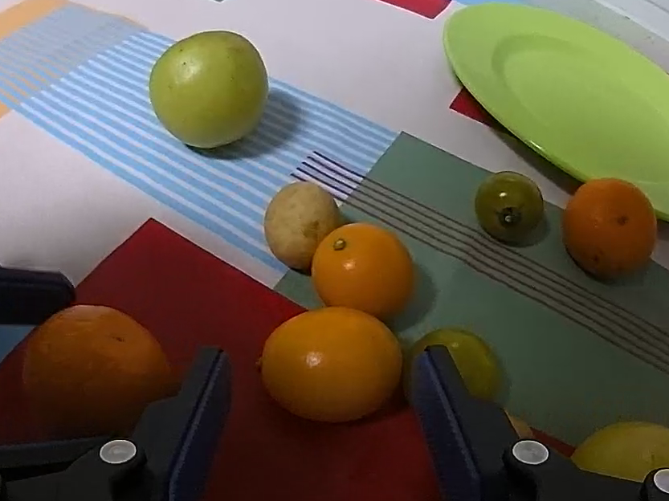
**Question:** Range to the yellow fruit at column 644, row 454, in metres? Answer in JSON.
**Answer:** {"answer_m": 0.098}

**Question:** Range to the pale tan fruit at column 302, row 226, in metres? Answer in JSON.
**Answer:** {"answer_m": 0.158}

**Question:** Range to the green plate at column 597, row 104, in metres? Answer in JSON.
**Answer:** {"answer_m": 0.281}

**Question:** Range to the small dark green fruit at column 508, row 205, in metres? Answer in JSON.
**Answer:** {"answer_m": 0.180}

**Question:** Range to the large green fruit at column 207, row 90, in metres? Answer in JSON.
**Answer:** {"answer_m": 0.178}

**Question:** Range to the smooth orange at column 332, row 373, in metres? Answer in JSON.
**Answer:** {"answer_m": 0.122}

